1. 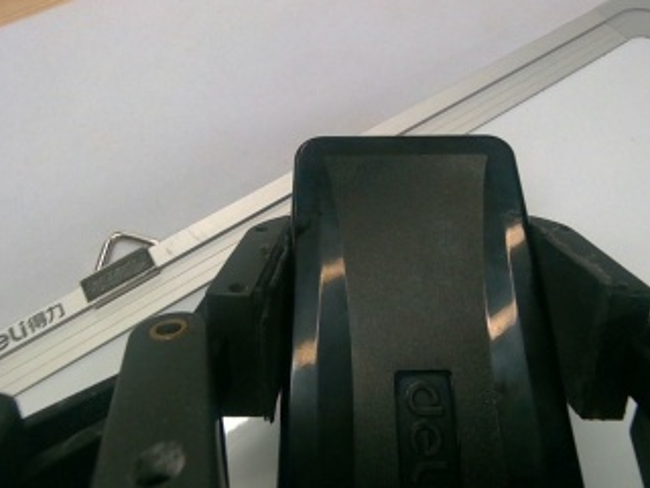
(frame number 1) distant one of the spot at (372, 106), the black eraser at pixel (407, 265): The spot at (372, 106)
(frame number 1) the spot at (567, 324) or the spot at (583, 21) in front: The spot at (567, 324)
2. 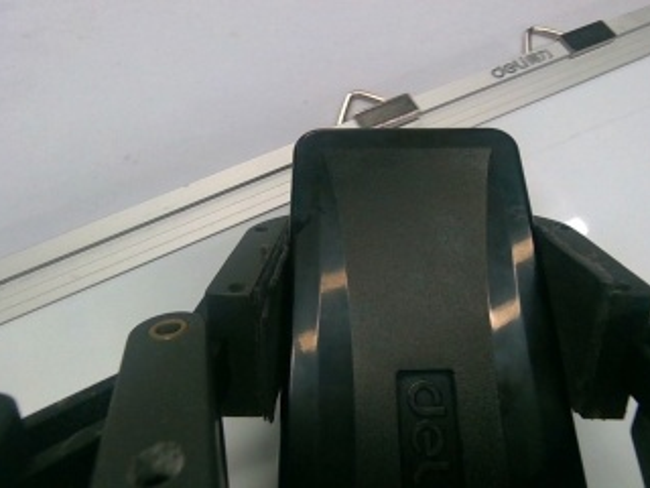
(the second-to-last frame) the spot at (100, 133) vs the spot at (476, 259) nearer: The spot at (476, 259)
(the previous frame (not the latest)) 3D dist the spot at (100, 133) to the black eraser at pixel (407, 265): 127 millimeters
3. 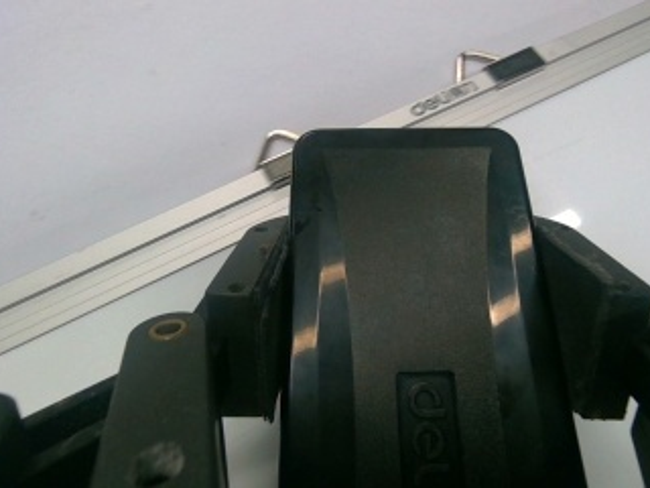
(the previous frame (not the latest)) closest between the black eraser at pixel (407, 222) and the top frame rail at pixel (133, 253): The black eraser
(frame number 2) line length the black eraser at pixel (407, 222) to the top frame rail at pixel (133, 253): 75 millimeters
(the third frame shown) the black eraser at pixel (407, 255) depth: 76 millimeters
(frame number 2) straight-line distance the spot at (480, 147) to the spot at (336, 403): 55 millimeters
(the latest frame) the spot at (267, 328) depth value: 65 millimeters
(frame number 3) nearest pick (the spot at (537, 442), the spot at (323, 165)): The spot at (537, 442)
